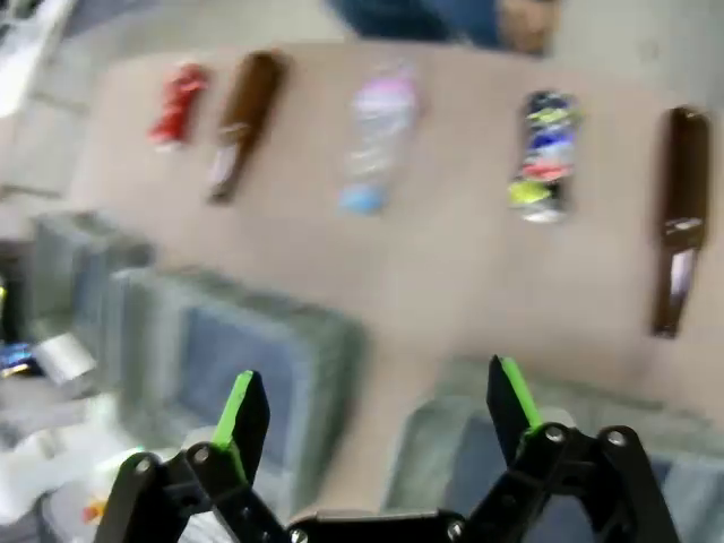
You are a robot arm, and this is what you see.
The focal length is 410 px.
Between the point at x=614, y=436 and the point at x=175, y=53, the one that lies farther from the camera is the point at x=175, y=53.
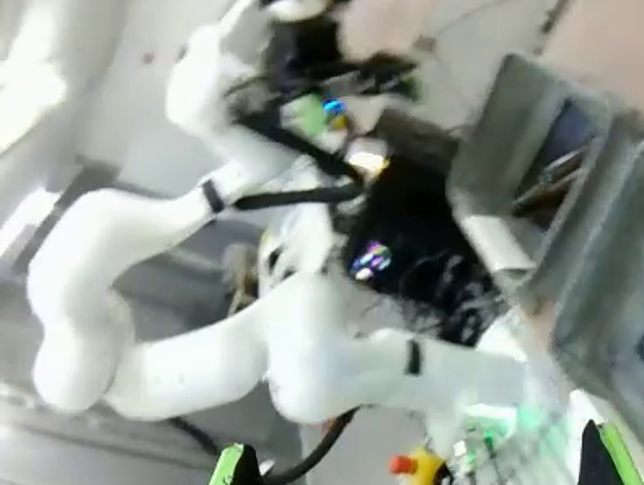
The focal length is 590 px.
Between the point at x=12, y=322 and the point at x=145, y=167, the one that lies farther from the camera is the point at x=145, y=167.
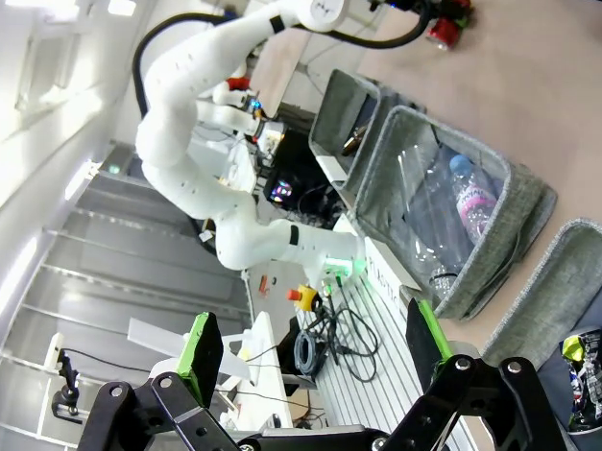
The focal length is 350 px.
Between the point at x=390, y=116 and the point at x=64, y=94, the one that lies farther from the camera is the point at x=64, y=94.
